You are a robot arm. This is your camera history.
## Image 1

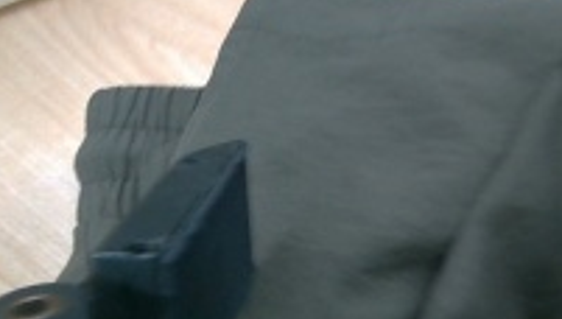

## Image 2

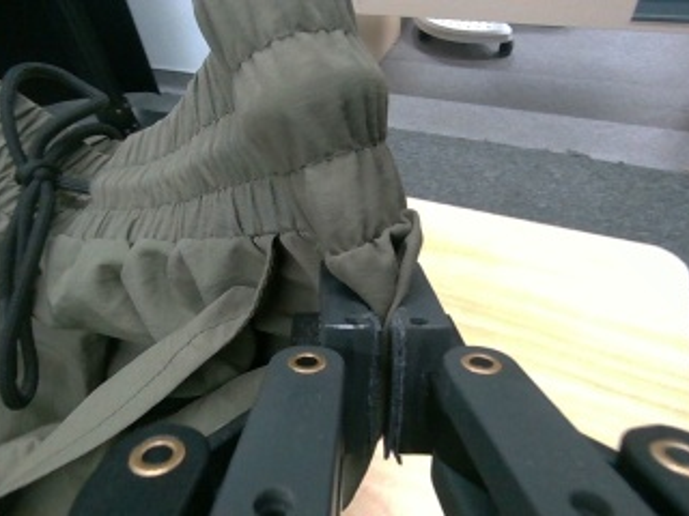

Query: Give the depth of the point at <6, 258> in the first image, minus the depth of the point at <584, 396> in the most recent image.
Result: -70 millimetres
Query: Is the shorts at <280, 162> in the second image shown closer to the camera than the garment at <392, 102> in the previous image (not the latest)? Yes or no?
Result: yes
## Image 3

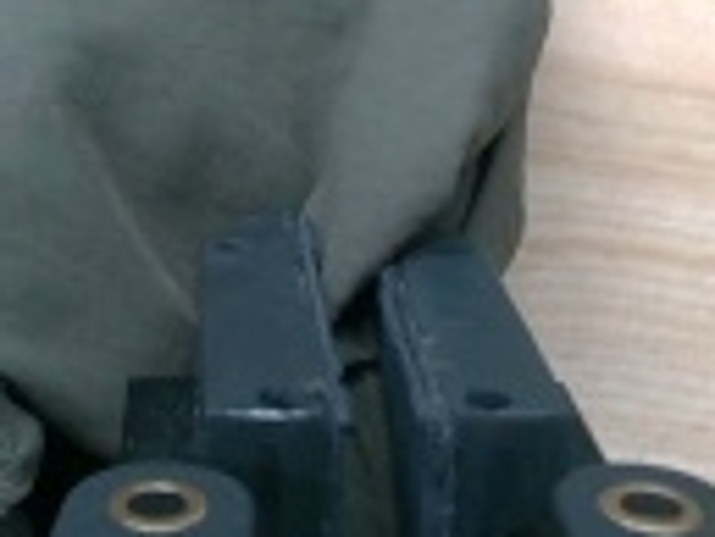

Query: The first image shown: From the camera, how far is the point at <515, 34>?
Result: 220 millimetres
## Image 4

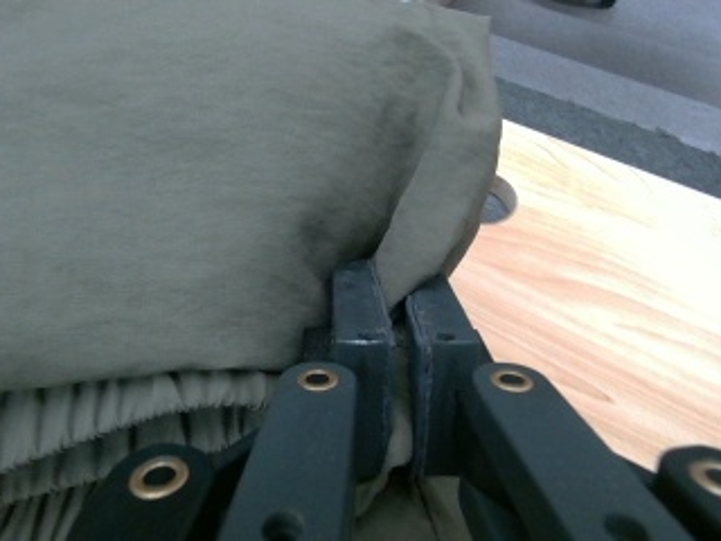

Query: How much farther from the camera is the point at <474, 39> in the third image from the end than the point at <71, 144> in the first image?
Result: 1512 millimetres
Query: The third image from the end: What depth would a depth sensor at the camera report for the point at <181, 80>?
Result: 1758 millimetres
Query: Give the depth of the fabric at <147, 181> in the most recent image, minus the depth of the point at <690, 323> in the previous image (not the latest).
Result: -73 millimetres
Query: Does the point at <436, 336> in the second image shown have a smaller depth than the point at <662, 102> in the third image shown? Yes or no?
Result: yes
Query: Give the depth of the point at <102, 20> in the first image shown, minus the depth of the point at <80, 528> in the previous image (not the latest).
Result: 202 millimetres
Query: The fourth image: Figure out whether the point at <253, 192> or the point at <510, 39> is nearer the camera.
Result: the point at <253, 192>
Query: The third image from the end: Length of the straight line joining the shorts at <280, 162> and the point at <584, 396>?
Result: 271 millimetres
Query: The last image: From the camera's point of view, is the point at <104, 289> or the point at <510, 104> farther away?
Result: the point at <510, 104>
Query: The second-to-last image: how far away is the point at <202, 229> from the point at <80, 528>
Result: 54 millimetres
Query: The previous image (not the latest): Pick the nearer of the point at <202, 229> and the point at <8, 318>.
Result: the point at <8, 318>
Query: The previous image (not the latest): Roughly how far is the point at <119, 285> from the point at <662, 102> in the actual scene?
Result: 106 millimetres
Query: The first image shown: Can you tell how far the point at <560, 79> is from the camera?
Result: 204 millimetres
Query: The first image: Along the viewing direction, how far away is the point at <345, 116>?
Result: 217 millimetres
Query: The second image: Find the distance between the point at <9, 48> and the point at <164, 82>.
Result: 560 millimetres
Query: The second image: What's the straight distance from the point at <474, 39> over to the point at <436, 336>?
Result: 1918 millimetres
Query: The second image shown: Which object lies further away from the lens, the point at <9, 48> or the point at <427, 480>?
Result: the point at <9, 48>
